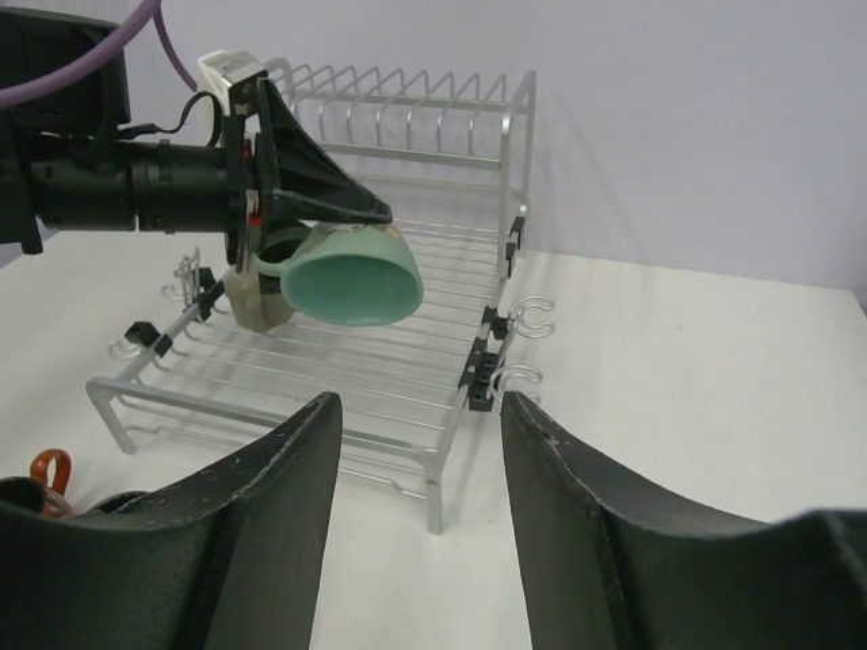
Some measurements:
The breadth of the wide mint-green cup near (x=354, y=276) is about eleven centimetres.
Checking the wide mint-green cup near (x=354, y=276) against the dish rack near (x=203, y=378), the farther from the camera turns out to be the dish rack.
